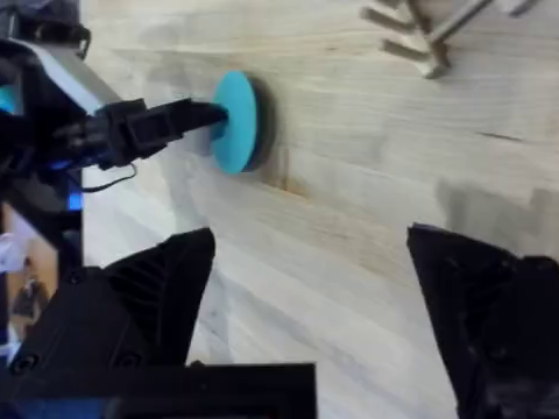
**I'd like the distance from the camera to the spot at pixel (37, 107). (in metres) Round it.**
0.51 metres.

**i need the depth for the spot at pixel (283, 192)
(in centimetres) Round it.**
46 centimetres.

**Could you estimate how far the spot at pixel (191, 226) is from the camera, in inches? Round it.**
24 inches.

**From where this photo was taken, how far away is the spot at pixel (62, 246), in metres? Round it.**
1.31 metres.

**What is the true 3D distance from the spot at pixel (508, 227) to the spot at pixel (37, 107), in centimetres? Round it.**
51 centimetres.

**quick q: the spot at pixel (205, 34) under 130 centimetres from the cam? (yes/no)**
Yes.

